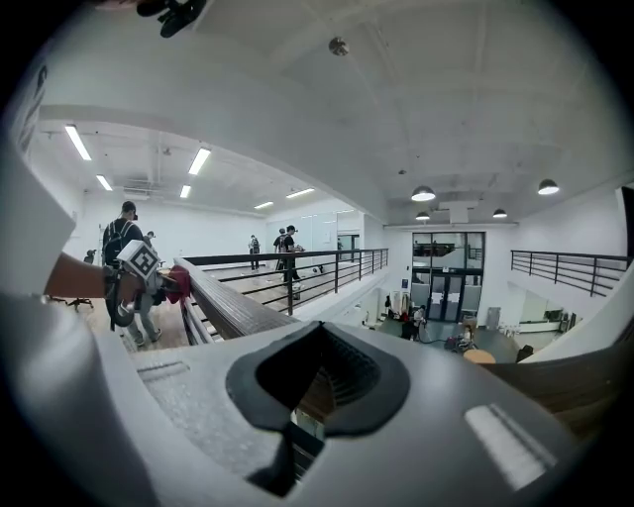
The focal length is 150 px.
closer one (pixel (440,284), pixel (336,142)) ... pixel (336,142)
extra depth of pixel (448,273) over pixel (413,171) ... 1.76 m
distant one of pixel (196,159), pixel (370,223) ... pixel (370,223)
